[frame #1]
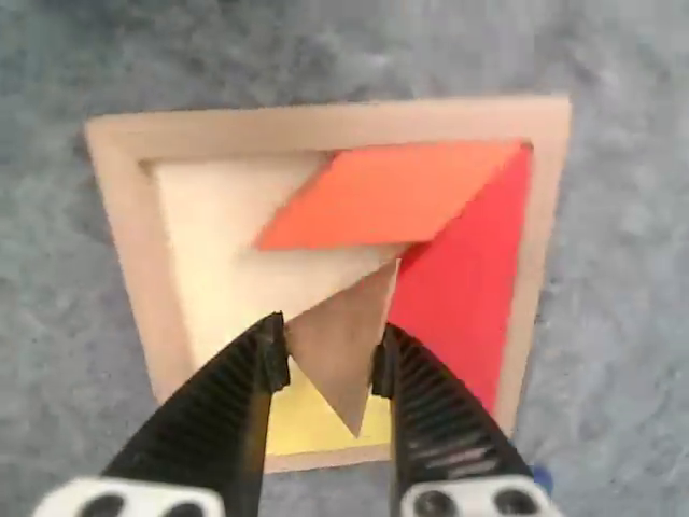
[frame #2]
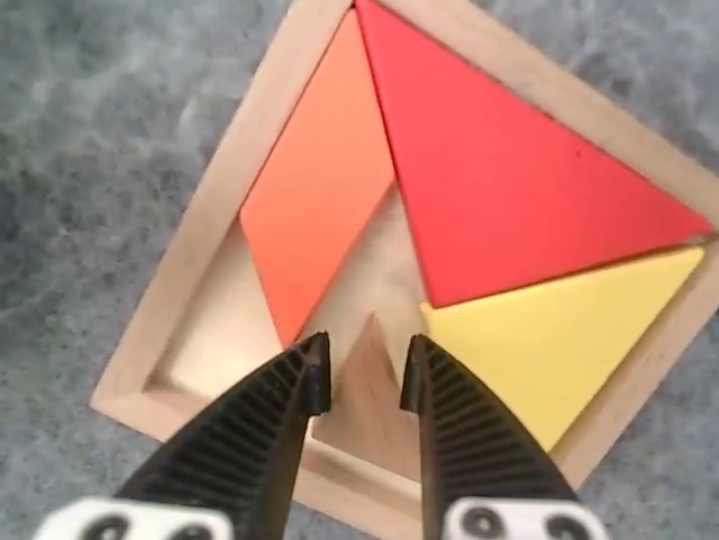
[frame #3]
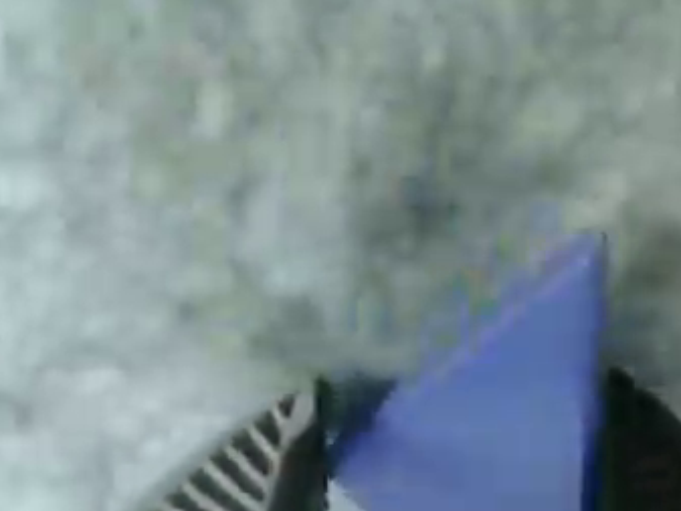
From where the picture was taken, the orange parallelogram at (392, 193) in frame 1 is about 0.130 meters away.
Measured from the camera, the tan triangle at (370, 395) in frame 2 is 0.130 meters away.
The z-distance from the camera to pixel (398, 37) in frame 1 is 0.122 meters.
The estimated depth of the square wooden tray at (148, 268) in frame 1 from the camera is 0.130 meters.
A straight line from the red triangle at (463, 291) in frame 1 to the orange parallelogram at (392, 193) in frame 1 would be 0.039 meters long.
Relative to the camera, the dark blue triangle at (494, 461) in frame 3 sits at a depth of 0.107 meters.
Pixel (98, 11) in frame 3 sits 0.096 meters from the camera.
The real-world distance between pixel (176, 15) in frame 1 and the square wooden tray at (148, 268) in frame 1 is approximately 0.063 meters.
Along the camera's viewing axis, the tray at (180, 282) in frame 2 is 0.117 meters out.
